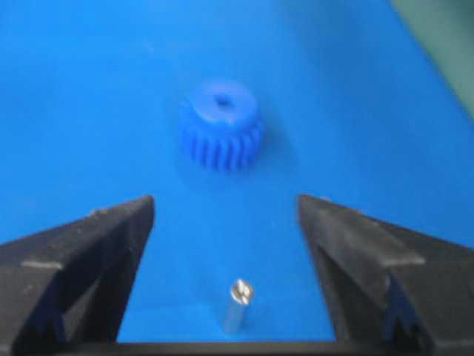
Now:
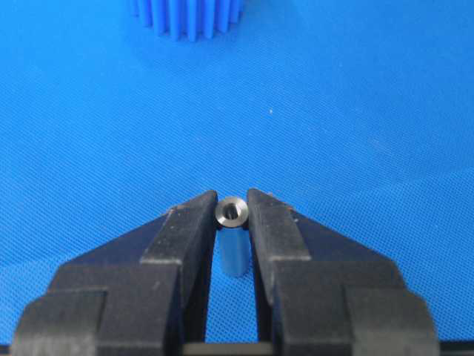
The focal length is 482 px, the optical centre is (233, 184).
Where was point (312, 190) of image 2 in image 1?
[299, 284]
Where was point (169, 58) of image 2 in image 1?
[205, 181]
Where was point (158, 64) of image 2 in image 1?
[196, 186]
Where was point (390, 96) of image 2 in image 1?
hidden
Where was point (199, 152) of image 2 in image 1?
[221, 251]
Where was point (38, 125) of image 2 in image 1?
hidden
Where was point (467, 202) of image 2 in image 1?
hidden
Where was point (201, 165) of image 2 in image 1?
[222, 261]
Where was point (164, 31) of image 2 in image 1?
[203, 163]
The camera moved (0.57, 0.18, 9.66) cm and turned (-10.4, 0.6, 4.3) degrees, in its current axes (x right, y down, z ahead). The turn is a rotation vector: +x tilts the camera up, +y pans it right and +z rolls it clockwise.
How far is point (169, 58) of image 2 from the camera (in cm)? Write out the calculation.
Same point in image 1: (205, 181)
Lens distortion: small
Without the rotation = (205, 181) rotated by (10.4, -0.6, -4.3) degrees = (196, 95)
Shift in y = 95 - 58 = 37 px
Pixels from centre = 95 - 184 = -89 px
Depth = (focal length * move down - pixels from centre * move ahead) / shift = (482 * 0.18 - (-89) * 9.66) / 37 = (86.76 - (-859.74)) / 37 = 946.5 / 37 = 25.6 cm
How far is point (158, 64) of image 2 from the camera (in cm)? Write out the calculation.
Same point in image 1: (196, 186)
Lens distortion: small
Without the rotation = (196, 186) rotated by (10.4, -0.6, -4.3) degrees = (187, 101)
Shift in y = 101 - 64 = 37 px
Pixels from centre = 101 - 184 = -83 px
Depth = (focal length * move down - pixels from centre * move ahead) / shift = (482 * 0.18 - (-83) * 9.66) / 37 = (86.76 - (-801.78)) / 37 = 888.54 / 37 = 24.0 cm
